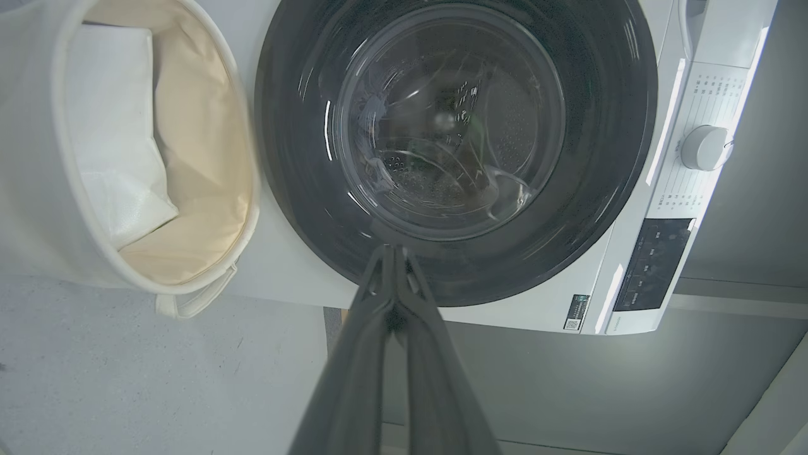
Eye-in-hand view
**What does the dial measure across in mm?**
55

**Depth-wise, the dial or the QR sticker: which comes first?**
dial

